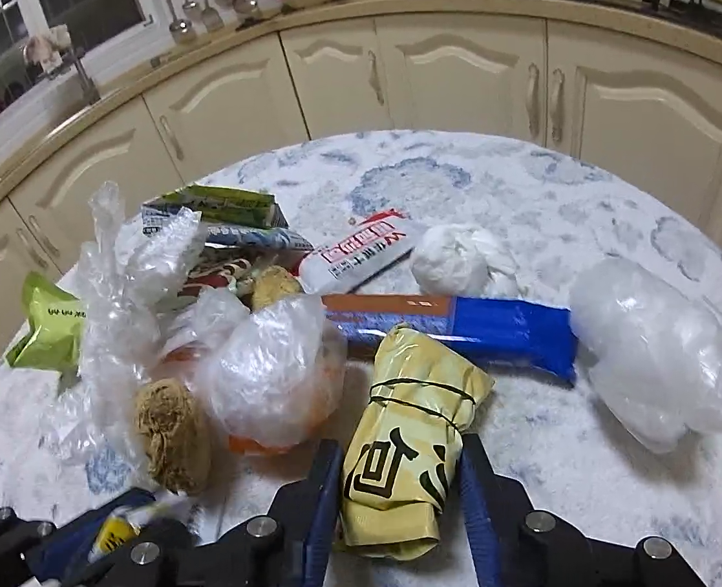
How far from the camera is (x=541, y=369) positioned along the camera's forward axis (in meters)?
0.137

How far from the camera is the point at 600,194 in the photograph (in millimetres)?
205

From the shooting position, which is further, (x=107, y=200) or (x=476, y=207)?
(x=476, y=207)

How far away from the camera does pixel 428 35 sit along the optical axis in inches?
26.93

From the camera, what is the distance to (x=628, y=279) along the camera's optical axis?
0.111 m

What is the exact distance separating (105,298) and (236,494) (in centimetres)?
8.9

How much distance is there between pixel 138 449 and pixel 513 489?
0.124 m

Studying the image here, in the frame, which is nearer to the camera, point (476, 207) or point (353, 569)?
point (353, 569)

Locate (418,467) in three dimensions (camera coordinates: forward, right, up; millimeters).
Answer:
(99, 15, -47)

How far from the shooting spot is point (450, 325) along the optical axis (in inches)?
5.69

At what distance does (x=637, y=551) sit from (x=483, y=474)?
0.045 m

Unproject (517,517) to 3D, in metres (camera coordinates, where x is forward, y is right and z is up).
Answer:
(0.074, 0.035, -0.049)

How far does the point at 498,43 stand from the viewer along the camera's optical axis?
0.591m

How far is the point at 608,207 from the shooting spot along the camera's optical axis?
0.196 meters

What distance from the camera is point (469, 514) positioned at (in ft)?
0.296

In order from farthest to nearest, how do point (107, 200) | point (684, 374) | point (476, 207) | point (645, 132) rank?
1. point (645, 132)
2. point (476, 207)
3. point (107, 200)
4. point (684, 374)

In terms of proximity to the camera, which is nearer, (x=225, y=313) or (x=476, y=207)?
(x=225, y=313)

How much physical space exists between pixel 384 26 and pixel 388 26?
0.036 feet

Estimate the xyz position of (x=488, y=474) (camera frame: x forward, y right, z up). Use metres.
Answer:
(0.091, 0.033, -0.046)

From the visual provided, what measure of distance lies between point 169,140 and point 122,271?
3.419ft

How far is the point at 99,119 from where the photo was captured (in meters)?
0.807

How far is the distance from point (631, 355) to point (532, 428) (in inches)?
1.74

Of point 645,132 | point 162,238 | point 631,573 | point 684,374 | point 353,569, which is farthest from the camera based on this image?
point 645,132
